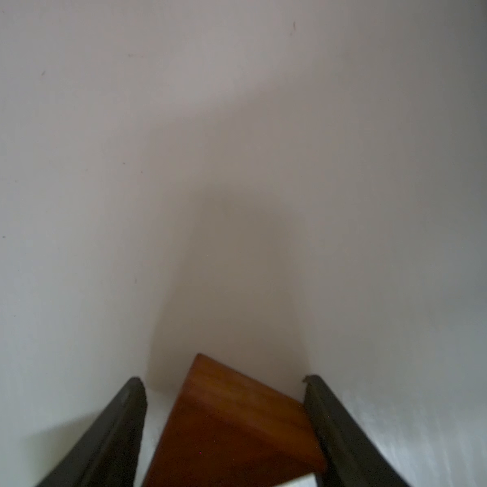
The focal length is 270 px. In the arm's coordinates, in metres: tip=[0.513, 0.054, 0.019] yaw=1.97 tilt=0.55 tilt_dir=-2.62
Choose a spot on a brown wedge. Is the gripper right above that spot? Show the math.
Brown wedge: at (229, 422)
Spot straight below the gripper: (221, 394)
Error right in the image ≈ 0.004 m
Error up in the image ≈ 0.001 m
Image right, in the arm's axes = (cos(yaw), sin(yaw)) = (cos(1.97), sin(1.97)) = (-0.389, 0.921)
Image up, in the arm's axes = (-sin(yaw), cos(yaw)) = (-0.921, -0.389)
Move = error right × image right + error up × image up = 0.004 × (-0.389, 0.921) + 0.001 × (-0.921, -0.389) = (-0.002, 0.003) m
Target = tip + move = (0.513, 0.054) + (-0.002, 0.003) = (0.511, 0.057) m
Length of the move = √((-0.002)² + 0.003²) = 0.004 m
Lined up (within 0.02 m)? 0.004 < 0.02, so yes
